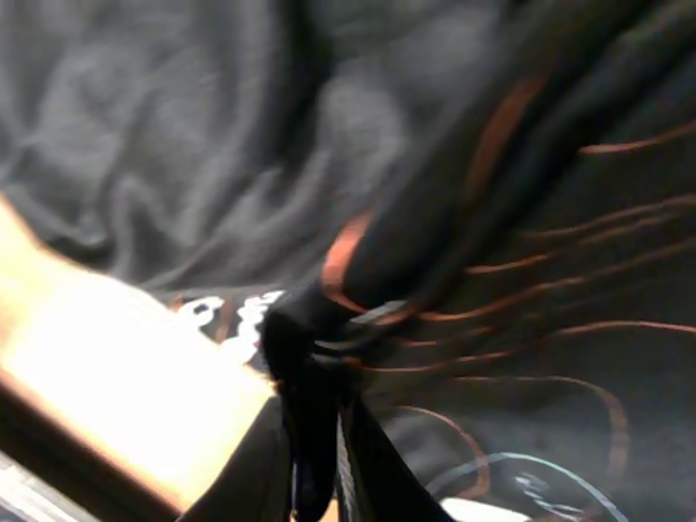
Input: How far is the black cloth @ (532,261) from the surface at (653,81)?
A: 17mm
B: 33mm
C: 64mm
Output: B
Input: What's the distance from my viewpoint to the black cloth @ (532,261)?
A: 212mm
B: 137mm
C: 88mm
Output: C
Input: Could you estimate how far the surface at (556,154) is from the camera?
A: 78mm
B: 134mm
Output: A
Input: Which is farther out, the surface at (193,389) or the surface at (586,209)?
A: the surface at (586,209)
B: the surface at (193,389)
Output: B
